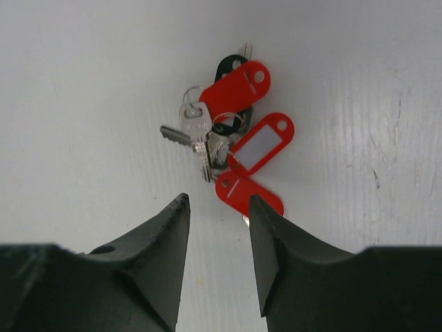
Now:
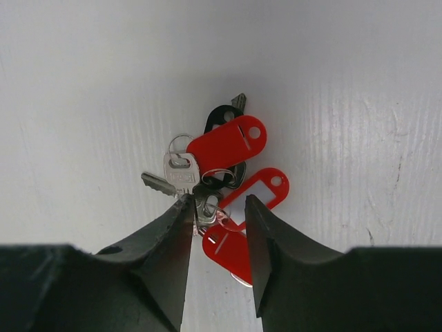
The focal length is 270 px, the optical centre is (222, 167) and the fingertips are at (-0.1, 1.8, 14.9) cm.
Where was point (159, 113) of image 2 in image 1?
[174, 68]
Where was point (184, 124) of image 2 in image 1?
[196, 77]
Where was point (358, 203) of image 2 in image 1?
[361, 142]
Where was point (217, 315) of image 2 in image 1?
[232, 264]
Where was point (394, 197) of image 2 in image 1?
[396, 134]
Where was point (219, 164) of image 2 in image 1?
[227, 109]
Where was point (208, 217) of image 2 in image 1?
[220, 163]
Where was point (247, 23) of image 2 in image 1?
out of view
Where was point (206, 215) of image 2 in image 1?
[218, 162]
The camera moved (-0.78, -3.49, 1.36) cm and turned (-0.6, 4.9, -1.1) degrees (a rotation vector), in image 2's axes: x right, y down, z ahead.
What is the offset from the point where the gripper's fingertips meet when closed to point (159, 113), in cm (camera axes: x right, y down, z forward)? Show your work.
Match in image 1: (174, 68)
Lens distortion: small
Corrected for the turn = (174, 68) rotated by (0.6, -4.9, 1.1) degrees = (152, 62)
Disparity in y = 62 - 113 = -51 px
Pixels from centre = 62 - 167 = -105 px
Depth = (focal length * move down - pixels from centre * move ahead) / disparity = (270 * (-3.49) - (-105) * 1.36) / (-51) = (-942.3 - (-142.8)) / (-51) = -799.5 / (-51) = 15.7 cm
Right of the camera = (x - centre x) * depth / focal length = (159 - 222) * 15.7 / 270 = -3.7 cm
Down from the camera = (y - centre y) * depth / focal length = (113 - 167) * 15.7 / 270 = -3.1 cm
From the fingertips = (right, down, depth) - fingertips = (-3.7, -3.1, 15.7) - (-0.1, 1.8, 14.9) = (-3.6, -4.9, 0.8) cm
Between the fingers? no
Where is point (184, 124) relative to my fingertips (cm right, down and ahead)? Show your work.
Match in image 1: (196, 77)
Lens distortion: small
Corrected for the turn = (196, 77) rotated by (0.6, -4.9, 1.1) degrees = (174, 72)
Disparity in y = 72 - 124 = -52 px
Pixels from centre = 72 - 167 = -95 px
Depth = (focal length * move down - pixels from centre * move ahead) / disparity = (270 * (-3.49) - (-95) * 1.36) / (-52) = (-942.3 - (-129.2)) / (-52) = -813.1 / (-52) = 15.6 cm
Right of the camera = (x - centre x) * depth / focal length = (184 - 222) * 15.6 / 270 = -2.2 cm
Down from the camera = (y - centre y) * depth / focal length = (124 - 167) * 15.6 / 270 = -2.5 cm
From the fingertips = (right, down, depth) - fingertips = (-2.2, -2.5, 15.6) - (-0.1, 1.8, 14.9) = (-2.1, -4.3, 0.7) cm
Between the fingers? no
